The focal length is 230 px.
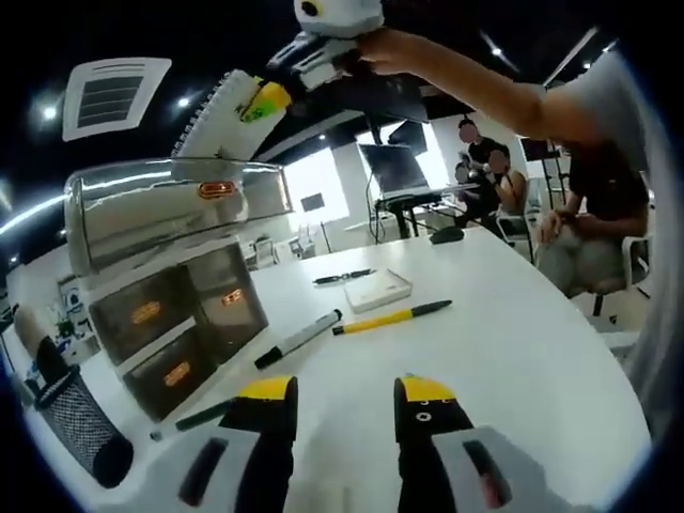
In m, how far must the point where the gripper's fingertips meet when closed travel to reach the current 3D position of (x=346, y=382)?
0.07

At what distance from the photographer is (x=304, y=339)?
0.853 feet

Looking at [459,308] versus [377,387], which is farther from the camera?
[459,308]

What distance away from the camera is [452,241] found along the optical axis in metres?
0.54

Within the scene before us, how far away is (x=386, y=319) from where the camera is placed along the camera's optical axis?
255 millimetres

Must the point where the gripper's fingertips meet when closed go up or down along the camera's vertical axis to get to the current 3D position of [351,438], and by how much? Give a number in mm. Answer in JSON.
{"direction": "down", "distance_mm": 58}

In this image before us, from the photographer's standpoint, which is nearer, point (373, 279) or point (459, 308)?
point (459, 308)

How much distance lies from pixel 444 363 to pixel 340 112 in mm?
4411

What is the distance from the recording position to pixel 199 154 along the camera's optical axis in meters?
0.16

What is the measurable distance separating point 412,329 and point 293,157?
16.212 ft

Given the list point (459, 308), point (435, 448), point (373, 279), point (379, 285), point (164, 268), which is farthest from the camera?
point (373, 279)

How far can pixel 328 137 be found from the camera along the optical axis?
158.82 inches

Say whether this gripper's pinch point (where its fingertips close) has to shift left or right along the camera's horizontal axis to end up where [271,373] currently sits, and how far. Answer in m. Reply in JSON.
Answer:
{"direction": "left", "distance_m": 0.076}

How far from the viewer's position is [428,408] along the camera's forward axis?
7.6 centimetres

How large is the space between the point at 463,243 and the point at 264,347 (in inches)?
19.00

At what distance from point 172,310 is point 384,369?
8.59 inches

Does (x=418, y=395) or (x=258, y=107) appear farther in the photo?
(x=258, y=107)

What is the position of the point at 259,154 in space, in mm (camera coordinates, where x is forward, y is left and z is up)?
(4005, 1813, 2414)

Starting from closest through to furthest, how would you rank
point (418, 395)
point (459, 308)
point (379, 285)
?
point (418, 395)
point (459, 308)
point (379, 285)

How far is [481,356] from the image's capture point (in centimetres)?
15.0

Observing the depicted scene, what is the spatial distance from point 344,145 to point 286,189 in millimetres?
4534

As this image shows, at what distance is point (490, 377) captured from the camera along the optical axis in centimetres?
12.6

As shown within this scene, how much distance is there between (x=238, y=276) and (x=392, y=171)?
774 mm

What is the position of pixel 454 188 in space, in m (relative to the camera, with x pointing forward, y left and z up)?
(0.665, -0.366, 0.276)

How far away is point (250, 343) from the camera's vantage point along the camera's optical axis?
0.29 metres

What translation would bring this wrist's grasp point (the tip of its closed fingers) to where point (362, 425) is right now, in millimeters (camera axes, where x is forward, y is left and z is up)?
(1, -14, -54)

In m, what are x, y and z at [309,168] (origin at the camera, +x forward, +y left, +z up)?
(4.339, 0.771, 2.133)
